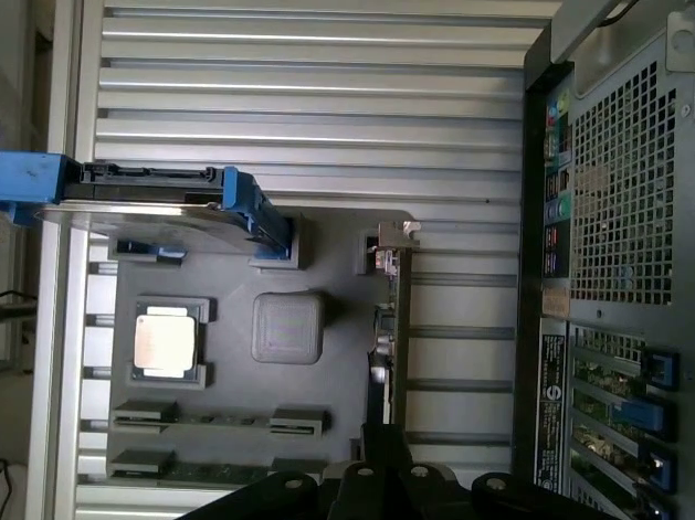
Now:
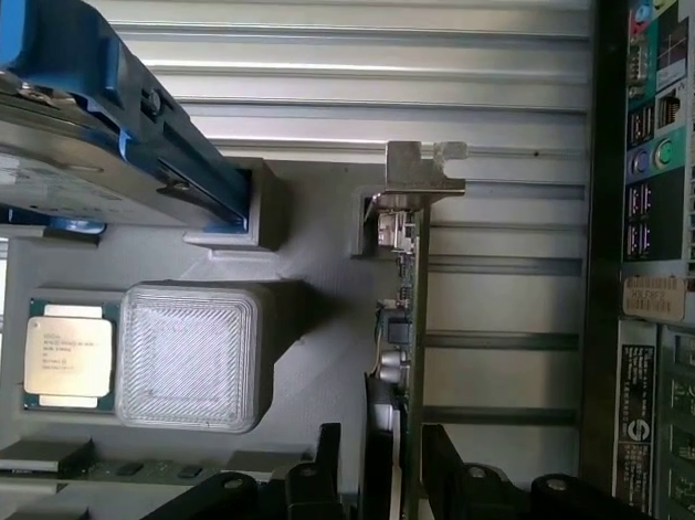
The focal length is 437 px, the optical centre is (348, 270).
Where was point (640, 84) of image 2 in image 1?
[550, 159]
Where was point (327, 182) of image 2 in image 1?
[341, 222]
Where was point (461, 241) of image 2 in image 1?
[434, 262]
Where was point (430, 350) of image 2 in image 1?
[412, 339]
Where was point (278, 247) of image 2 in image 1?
[307, 268]
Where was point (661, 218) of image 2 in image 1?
[562, 250]
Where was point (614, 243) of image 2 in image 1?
[537, 265]
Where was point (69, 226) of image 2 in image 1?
[159, 252]
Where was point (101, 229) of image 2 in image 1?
[182, 254]
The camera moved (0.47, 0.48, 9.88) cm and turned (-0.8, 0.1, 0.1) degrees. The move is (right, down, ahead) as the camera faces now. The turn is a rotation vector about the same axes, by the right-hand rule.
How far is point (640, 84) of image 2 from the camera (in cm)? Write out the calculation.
Same point in image 1: (550, 159)
Lens distortion: small
Corrected for the turn = (550, 159) rotated by (0.8, -0.1, -0.1) degrees = (550, 152)
Parallax in x = 550 - 640 = -90 px
Pixels from centre = 550 - 348 = 202 px
Depth = (focal length * move right - pixels from centre * move ahead) / parallax = (437 * 0.47 - 202 * 9.88) / (-90) = (205.39 - 1995.76) / (-90) = -1790.37 / (-90) = 19.9 cm
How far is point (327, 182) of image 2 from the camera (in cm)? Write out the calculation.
Same point in image 1: (341, 222)
Lens distortion: small
Corrected for the turn = (341, 222) rotated by (0.8, -0.1, -0.1) degrees = (340, 216)
Parallax in y = 216 - 182 = 34 px
Pixels from centre = 216 - 270 = -54 px
Depth = (focal length * move down - pixels from centre * move ahead) / parallax = (437 * 0.48 - (-54) * 9.88) / 34 = (209.76 - (-533.52)) / 34 = 743.28 / 34 = 21.9 cm
